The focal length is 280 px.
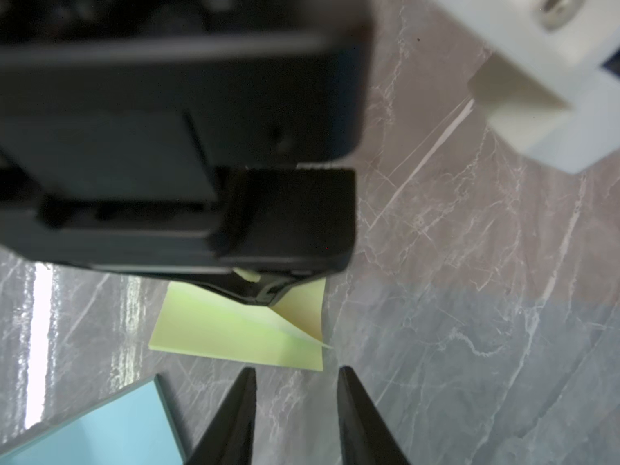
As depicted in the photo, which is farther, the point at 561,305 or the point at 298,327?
the point at 561,305

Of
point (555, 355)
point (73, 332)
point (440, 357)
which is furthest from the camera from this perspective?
point (555, 355)

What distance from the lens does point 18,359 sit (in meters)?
0.12

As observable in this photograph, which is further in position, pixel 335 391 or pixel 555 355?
pixel 555 355

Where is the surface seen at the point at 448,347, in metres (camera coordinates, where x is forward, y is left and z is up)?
(0.179, -0.087, -0.067)

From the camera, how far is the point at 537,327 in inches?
7.92

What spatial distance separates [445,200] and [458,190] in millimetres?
13

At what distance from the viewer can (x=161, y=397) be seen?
0.426 feet

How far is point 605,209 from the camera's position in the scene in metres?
0.23

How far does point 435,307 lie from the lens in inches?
7.08

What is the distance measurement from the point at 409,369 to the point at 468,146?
0.15 meters

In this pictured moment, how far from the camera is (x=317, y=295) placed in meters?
0.16

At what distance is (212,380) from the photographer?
0.14 meters

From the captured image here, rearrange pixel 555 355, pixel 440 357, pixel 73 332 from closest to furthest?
pixel 73 332 → pixel 440 357 → pixel 555 355

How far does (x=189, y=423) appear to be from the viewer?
0.14 metres

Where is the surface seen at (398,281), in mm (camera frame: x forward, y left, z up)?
(174, -55, -28)

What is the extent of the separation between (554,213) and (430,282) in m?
0.12

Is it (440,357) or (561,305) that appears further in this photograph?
(561,305)

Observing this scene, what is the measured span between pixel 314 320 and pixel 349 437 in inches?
2.89

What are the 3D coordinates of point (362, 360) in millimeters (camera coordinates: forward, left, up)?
(162, -30, -69)

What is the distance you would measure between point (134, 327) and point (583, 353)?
296mm

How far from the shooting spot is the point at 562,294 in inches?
8.31

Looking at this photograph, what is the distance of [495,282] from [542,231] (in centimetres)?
5.9
